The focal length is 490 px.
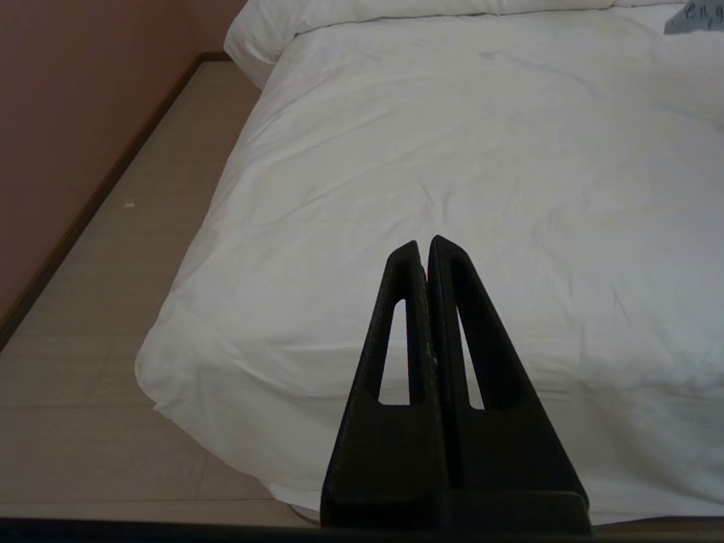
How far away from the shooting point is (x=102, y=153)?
1.665m

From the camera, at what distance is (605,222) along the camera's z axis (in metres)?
0.518

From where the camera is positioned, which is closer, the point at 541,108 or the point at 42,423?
the point at 541,108

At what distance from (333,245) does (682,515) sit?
0.502 metres

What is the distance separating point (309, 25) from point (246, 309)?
30.89 inches

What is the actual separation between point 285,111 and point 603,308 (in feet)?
1.748

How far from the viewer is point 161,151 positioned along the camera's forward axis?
1825 mm

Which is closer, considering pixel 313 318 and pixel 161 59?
pixel 313 318

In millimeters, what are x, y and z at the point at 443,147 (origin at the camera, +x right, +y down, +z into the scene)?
(110, -165, 645)

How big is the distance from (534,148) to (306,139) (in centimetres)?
30.7

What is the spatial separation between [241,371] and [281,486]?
0.200 m

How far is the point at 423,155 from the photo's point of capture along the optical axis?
24.94 inches

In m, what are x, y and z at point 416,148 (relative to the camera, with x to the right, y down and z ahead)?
(0.073, -0.162, 0.644)

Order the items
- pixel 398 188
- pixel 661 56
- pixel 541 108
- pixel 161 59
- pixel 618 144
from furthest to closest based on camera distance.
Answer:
pixel 161 59
pixel 661 56
pixel 541 108
pixel 618 144
pixel 398 188

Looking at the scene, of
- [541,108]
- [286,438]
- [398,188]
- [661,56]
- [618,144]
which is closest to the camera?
[286,438]

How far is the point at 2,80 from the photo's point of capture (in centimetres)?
124.6

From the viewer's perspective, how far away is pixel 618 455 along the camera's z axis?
48.8cm

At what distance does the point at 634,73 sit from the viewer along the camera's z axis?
0.812m

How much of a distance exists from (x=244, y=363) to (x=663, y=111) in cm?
69.3

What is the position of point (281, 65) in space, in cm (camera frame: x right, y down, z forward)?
(-15.3, -39.6, 94.5)

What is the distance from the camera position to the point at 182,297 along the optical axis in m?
0.478

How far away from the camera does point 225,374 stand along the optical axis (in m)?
0.454
